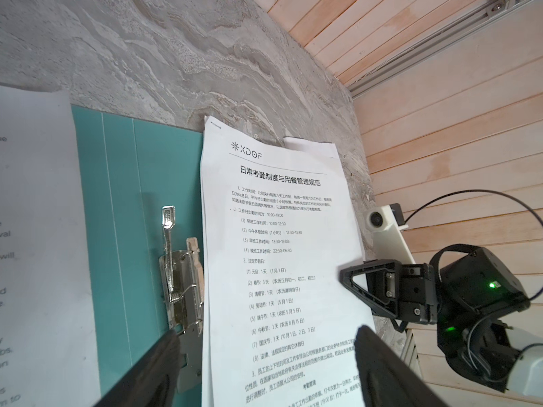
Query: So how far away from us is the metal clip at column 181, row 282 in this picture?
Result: roughly 7.1 in
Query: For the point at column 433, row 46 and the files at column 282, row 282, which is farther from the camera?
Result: the point at column 433, row 46
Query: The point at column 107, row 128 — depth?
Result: roughly 6.7 in
